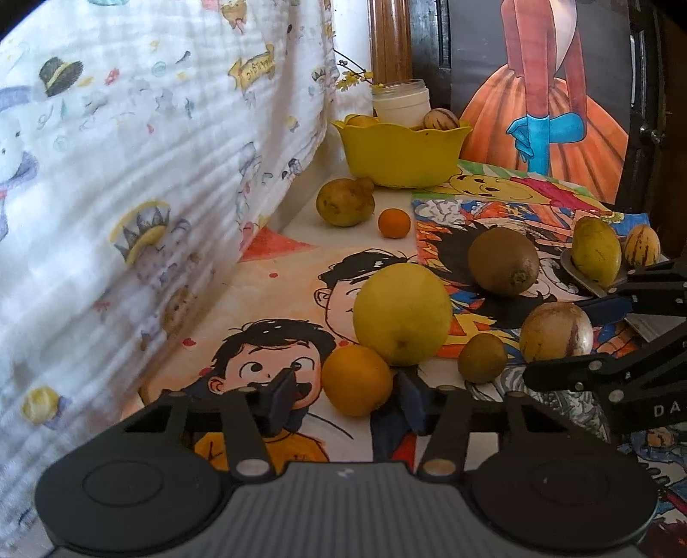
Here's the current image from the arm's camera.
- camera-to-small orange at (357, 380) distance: 0.140 m
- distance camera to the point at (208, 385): 0.165 m
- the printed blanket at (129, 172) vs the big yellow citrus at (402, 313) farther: The big yellow citrus
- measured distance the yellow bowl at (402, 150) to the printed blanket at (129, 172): 0.346 m
